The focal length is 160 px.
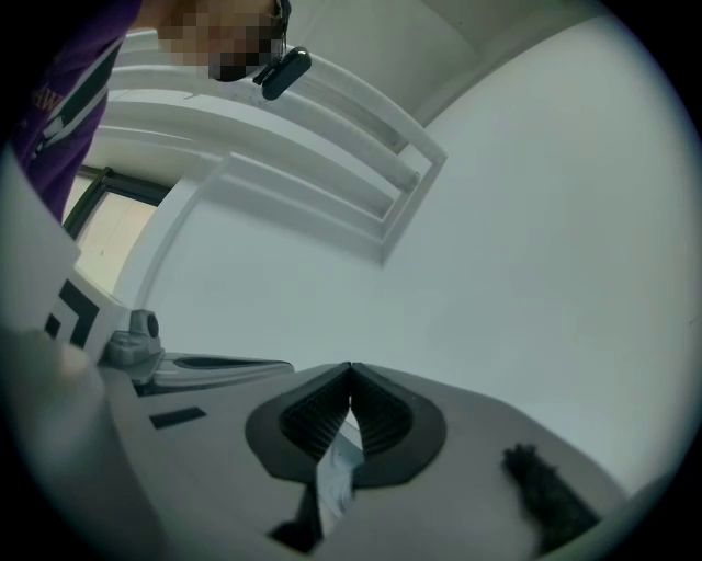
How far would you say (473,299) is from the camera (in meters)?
0.442

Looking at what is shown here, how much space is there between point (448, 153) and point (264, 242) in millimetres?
976

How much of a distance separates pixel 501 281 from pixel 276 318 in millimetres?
717

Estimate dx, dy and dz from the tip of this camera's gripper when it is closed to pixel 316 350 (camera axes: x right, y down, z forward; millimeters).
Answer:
(-128, 199, 465)

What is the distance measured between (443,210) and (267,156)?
924 mm

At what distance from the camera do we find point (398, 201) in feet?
3.037

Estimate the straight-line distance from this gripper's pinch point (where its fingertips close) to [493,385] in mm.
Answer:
478

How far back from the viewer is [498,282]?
387 millimetres

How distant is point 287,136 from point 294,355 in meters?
0.992

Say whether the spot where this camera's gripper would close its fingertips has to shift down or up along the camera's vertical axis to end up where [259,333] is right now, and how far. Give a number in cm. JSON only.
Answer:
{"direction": "down", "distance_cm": 11.9}

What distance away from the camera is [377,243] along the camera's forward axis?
3.113 feet

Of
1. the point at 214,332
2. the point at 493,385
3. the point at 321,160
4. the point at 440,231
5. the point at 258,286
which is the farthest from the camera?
the point at 321,160

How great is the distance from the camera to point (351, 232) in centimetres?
86.3

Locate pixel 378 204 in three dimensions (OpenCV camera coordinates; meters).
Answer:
(0.165, -0.499, 1.010)

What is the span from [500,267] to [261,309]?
0.766 meters

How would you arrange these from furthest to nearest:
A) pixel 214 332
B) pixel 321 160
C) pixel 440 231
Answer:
pixel 321 160 → pixel 440 231 → pixel 214 332

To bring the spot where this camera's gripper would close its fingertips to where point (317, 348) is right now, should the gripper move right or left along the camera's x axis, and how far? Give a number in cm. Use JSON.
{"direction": "left", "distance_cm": 12.5}

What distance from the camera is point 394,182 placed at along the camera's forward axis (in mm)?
835

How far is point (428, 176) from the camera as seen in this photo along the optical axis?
751 millimetres

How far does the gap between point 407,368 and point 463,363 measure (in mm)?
217

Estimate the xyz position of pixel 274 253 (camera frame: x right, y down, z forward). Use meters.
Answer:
(-0.305, -0.107, 0.602)

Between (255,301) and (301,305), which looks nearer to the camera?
(255,301)

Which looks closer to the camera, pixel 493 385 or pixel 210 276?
pixel 493 385

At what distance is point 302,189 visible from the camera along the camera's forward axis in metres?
0.780

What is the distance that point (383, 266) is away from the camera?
2.902 ft

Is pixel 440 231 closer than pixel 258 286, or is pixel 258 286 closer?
pixel 258 286

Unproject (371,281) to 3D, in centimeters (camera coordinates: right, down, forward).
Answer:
(8.9, -0.1, 82.5)
